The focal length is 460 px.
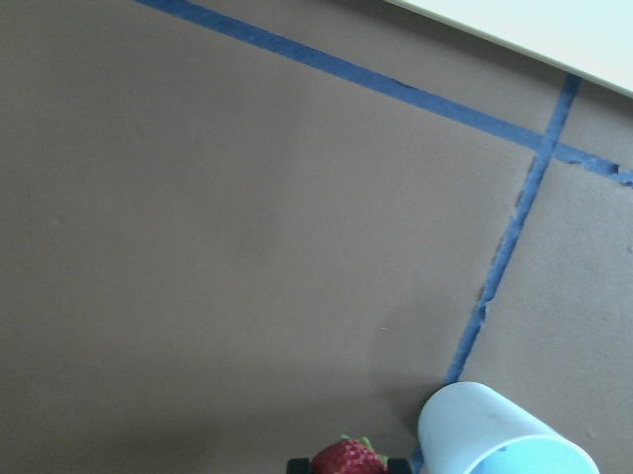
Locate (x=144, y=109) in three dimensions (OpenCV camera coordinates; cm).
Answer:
(-9.6, -7.3, 25.7)

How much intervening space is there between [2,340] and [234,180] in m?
0.165

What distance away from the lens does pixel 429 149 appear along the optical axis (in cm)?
27.3

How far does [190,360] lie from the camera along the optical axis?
0.912ft

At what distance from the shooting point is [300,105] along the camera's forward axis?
10.38 inches

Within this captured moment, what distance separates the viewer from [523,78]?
0.271 m

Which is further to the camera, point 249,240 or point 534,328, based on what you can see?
point 534,328

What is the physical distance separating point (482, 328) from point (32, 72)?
0.989 ft

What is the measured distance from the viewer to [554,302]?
0.956 feet

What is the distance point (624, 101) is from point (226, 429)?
1.038 feet

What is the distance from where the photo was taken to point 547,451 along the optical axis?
0.818 ft

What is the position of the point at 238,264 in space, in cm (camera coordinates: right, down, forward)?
(-4.6, 1.5, 27.3)

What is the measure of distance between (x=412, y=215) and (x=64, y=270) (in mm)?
206

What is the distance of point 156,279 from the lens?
270 millimetres

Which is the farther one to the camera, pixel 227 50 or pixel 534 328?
pixel 534 328

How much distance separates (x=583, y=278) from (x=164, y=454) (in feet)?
0.932

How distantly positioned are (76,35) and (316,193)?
15.7 centimetres

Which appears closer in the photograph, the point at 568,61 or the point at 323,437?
the point at 568,61

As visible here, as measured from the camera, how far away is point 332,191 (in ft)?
0.890

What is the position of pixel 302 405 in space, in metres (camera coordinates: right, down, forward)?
(-0.009, 0.104, 0.287)

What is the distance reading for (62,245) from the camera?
264mm
